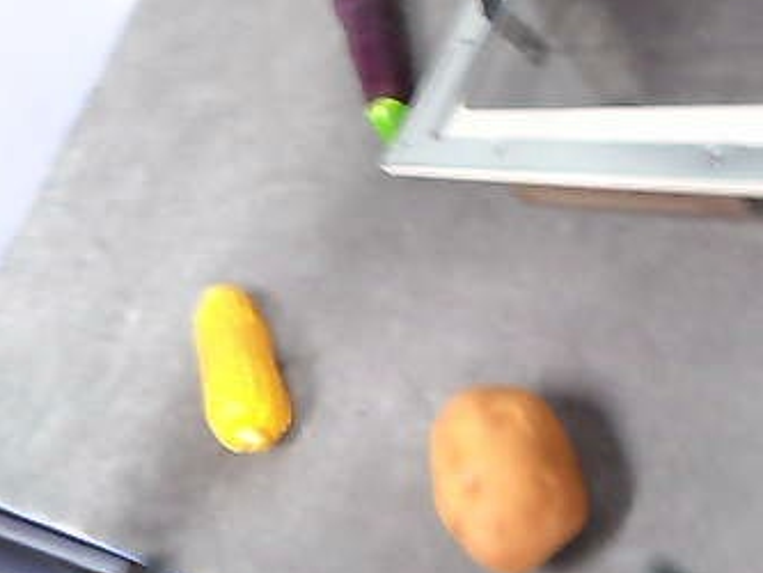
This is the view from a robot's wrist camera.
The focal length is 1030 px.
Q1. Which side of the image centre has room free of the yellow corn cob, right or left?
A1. right

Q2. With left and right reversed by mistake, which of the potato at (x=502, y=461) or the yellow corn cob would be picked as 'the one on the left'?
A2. the potato

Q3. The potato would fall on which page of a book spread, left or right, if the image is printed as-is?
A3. right

